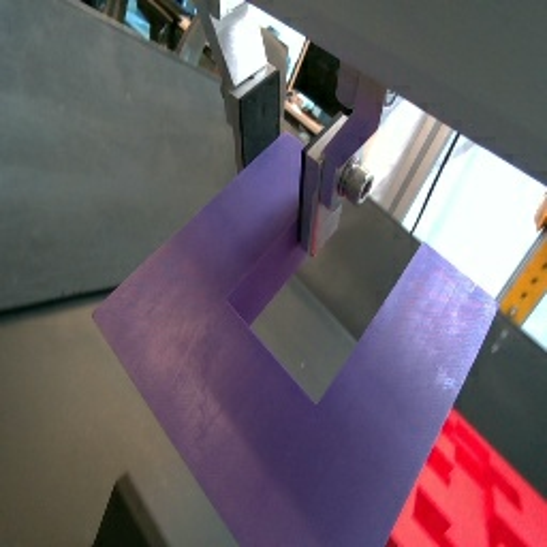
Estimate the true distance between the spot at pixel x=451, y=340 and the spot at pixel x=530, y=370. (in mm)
~392 mm

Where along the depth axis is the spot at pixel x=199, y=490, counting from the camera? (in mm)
~232 mm

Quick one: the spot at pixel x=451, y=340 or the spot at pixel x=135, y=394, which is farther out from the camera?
the spot at pixel x=135, y=394

